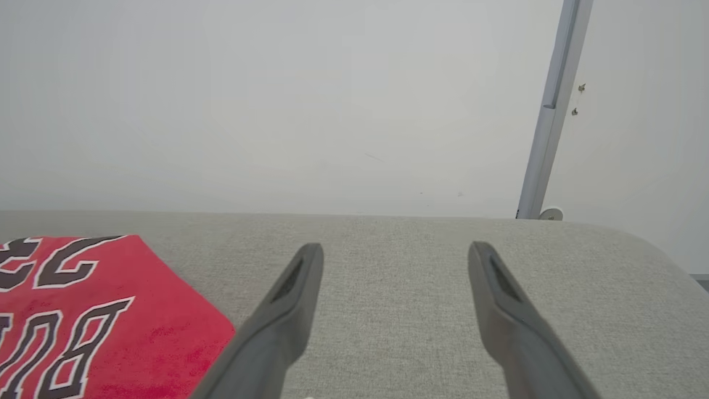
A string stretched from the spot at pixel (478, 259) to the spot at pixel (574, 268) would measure 317 millimetres.
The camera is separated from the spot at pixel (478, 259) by 93 millimetres.
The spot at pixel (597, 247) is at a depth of 377 millimetres.
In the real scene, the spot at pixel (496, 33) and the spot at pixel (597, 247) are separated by 298 millimetres, point to point.
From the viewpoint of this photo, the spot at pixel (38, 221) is 458 millimetres away.
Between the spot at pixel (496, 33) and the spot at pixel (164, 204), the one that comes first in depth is the spot at pixel (496, 33).
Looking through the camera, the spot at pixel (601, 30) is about 480 millimetres away.
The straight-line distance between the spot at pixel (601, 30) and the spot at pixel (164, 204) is 736 millimetres.
